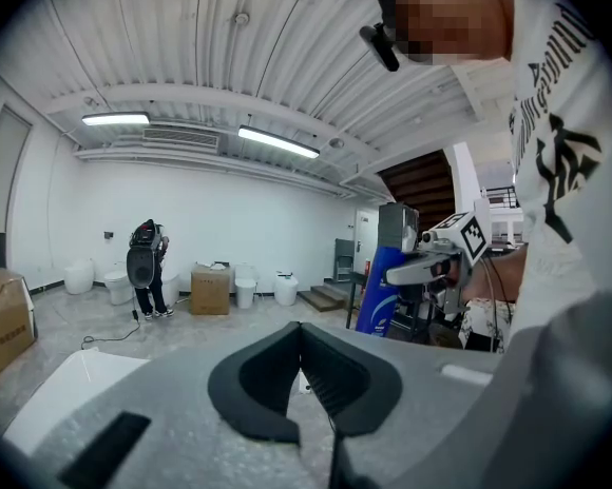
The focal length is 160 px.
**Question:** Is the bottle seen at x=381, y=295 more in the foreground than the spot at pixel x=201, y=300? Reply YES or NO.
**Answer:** YES

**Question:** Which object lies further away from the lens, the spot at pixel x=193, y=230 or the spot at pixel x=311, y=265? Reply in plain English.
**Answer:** the spot at pixel x=311, y=265

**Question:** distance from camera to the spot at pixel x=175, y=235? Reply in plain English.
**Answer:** Looks like 2.49 metres.

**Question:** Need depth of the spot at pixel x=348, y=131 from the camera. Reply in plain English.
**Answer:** It's about 2.10 metres away.

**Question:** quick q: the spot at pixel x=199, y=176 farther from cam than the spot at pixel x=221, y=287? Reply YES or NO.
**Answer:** YES

